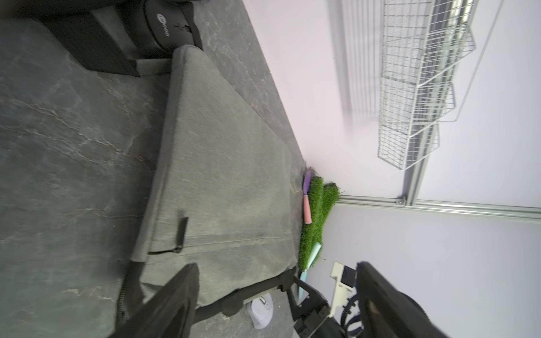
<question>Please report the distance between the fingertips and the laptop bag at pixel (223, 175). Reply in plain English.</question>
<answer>It's 17.0 cm.</answer>
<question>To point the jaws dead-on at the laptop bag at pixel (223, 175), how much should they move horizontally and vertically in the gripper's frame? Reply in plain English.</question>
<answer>It's 6.5 cm to the left and 3.3 cm down.</answer>
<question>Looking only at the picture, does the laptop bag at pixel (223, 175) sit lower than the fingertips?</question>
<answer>No.</answer>
